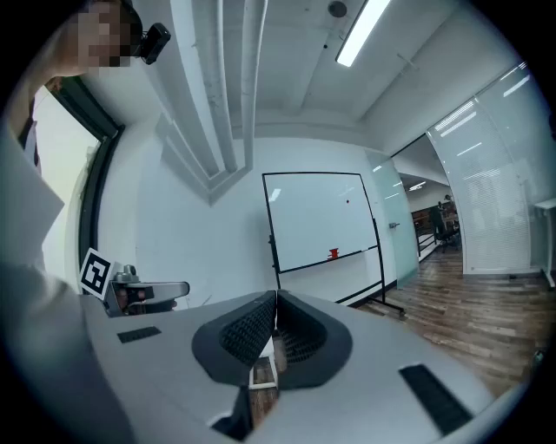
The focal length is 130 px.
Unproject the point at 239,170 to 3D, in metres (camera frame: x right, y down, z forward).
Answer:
(-0.476, -0.671, 1.500)

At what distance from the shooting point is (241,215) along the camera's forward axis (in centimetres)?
141.5

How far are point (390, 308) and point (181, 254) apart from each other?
225.3 cm

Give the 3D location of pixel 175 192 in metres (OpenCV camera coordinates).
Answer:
(-0.671, -0.218, 0.722)

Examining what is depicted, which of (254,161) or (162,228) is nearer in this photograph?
(162,228)

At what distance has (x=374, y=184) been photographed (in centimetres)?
184.2

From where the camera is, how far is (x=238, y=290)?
127.1 cm

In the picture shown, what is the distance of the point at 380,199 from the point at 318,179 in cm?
134.4

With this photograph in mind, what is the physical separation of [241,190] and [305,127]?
1697mm

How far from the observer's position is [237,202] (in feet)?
4.696

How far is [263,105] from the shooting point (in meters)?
1.769

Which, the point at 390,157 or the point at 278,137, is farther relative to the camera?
the point at 390,157

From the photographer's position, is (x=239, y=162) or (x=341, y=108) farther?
(x=341, y=108)

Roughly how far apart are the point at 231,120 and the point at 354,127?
2464mm

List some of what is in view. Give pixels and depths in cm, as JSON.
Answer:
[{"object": "magnet", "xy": [347, 201], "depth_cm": 131.8}]

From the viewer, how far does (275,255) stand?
1.079 meters

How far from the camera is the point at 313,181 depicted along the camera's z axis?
1.278 m

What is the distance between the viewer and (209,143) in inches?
41.60
